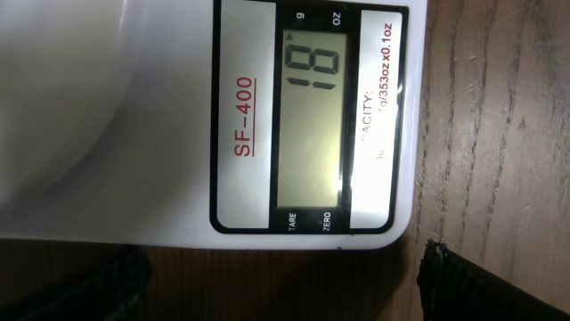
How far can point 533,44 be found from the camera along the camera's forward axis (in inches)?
3.89

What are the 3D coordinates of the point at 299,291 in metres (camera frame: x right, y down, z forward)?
(0.005, 0.048, 0.108)

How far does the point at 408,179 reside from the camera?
0.09 metres

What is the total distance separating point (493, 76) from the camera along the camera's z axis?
3.94 inches

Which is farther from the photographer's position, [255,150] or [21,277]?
[21,277]

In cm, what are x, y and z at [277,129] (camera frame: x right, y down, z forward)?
(-0.3, -0.9, 8.6)

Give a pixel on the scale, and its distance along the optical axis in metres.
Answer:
[134,134], 0.084 metres

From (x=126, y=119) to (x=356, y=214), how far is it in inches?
2.91

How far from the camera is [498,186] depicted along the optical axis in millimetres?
103

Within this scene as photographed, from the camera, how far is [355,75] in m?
0.09

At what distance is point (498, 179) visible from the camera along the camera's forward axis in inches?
4.04

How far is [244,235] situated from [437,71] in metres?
0.09

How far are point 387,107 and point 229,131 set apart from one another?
4.8 centimetres

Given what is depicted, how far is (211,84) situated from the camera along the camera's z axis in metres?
0.08

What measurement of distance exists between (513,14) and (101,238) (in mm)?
155

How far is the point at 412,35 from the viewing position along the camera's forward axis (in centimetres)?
8.7
